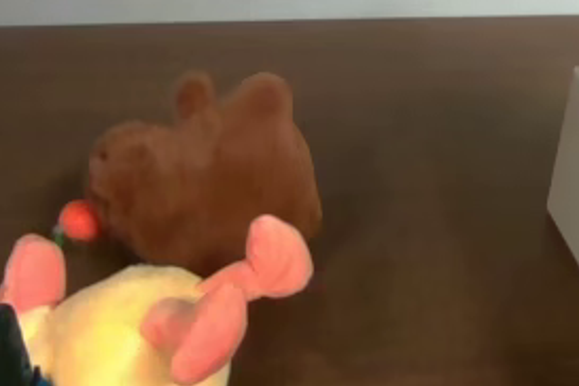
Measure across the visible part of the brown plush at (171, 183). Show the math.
Physical span ~ 11.0 cm
Edges: (95, 212), (302, 136)
Apparent span = sqrt((302 - 95)**2 + (212 - 136)**2) = 221 px
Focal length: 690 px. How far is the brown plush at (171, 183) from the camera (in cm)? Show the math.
Depth = focal length * physical span / apparent span = 690 * 11.0 / 221 = 34.3 cm
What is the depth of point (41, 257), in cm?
28.0
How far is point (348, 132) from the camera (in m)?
0.464
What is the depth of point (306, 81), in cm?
52.5
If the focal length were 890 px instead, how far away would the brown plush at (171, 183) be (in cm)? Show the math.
Depth = focal length * physical span / apparent span = 890 * 11.0 / 221 = 44.3 cm
